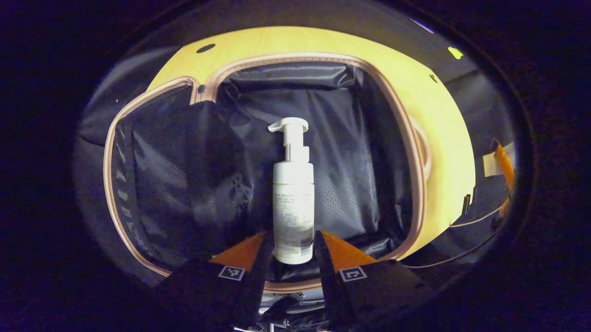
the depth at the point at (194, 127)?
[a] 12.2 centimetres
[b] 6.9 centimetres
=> [a] 12.2 centimetres
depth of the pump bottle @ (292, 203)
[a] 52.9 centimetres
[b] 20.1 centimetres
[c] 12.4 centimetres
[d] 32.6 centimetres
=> [c] 12.4 centimetres
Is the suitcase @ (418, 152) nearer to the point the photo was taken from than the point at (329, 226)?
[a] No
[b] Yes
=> [b] Yes
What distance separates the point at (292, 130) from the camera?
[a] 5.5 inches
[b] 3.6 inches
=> [a] 5.5 inches
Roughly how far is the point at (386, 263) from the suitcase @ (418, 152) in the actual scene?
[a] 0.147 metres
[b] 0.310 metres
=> [a] 0.147 metres
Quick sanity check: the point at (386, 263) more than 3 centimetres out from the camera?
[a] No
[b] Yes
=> [b] Yes
